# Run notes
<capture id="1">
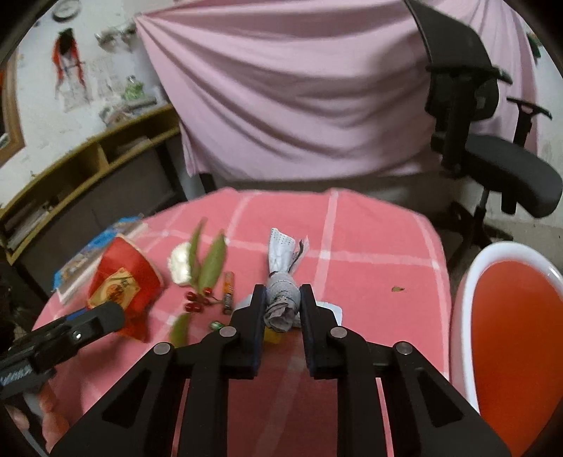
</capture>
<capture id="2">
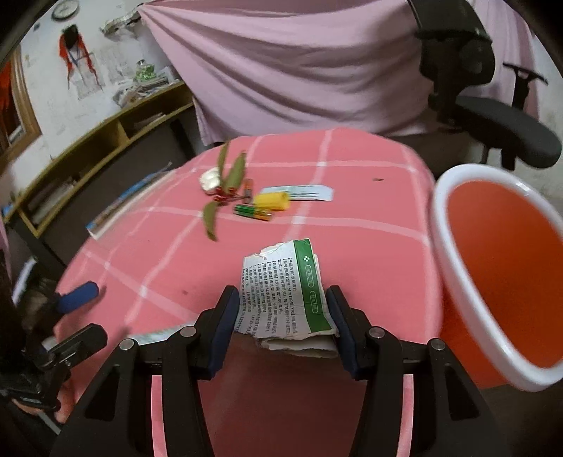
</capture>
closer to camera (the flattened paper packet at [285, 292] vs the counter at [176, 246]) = flattened paper packet
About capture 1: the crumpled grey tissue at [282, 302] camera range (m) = 0.101
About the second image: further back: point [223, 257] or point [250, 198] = point [250, 198]
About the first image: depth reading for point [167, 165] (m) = 1.210
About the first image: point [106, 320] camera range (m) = 0.094
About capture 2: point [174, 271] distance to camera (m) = 0.163
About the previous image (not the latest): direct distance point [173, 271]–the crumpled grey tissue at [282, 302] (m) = 0.136
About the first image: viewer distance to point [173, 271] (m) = 0.189
